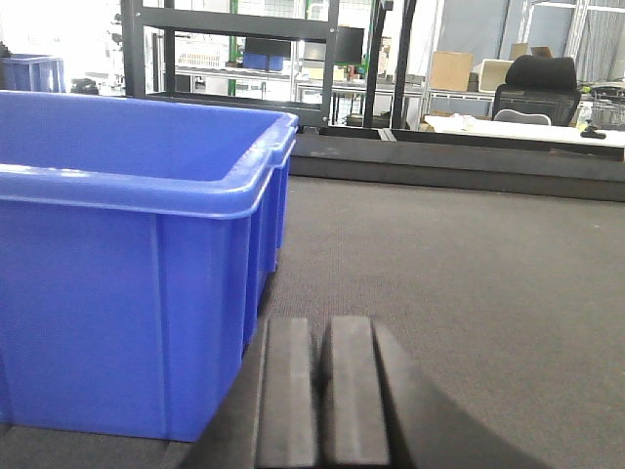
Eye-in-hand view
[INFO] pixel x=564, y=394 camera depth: 37.8 cm
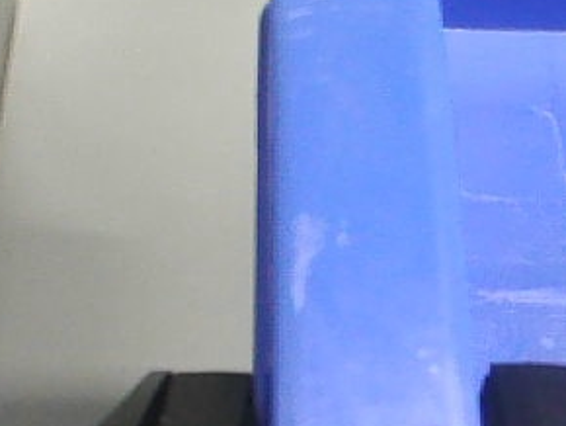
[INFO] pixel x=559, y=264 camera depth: 30.3 cm
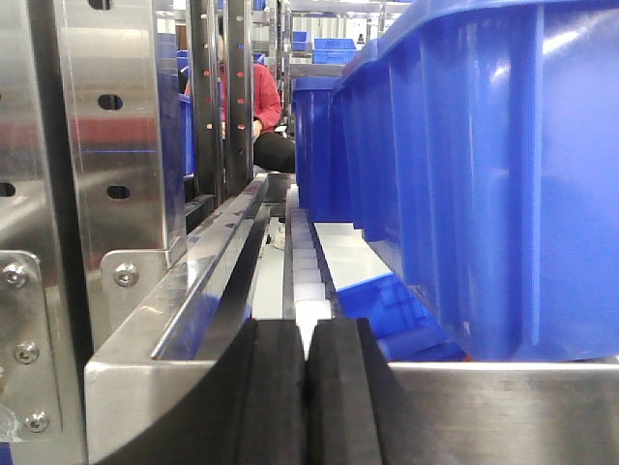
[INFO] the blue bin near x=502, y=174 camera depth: 20.5 cm
